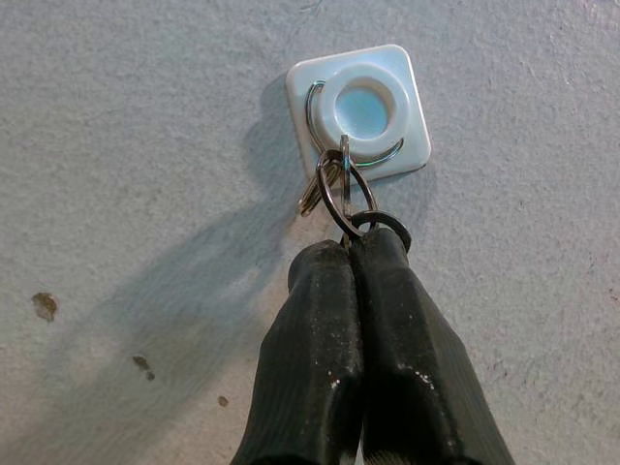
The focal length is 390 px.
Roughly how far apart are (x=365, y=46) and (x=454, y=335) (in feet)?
0.354

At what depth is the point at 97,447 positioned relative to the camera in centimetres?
13.4

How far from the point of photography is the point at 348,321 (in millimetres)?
65

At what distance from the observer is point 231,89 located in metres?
0.130

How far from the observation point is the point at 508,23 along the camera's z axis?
14.2 centimetres

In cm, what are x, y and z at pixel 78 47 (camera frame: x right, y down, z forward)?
(-7.5, -6.0, 12.5)

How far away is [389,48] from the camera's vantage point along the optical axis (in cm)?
13.2

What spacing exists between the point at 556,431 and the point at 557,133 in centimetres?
11.2

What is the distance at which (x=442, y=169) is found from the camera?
13.9 cm

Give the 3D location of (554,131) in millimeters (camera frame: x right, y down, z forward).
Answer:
(93, -38, 144)

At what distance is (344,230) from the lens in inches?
4.54

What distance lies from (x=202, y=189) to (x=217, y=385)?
0.227 feet

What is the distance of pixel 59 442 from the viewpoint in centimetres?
13.2

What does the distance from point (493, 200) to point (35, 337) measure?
16.7cm
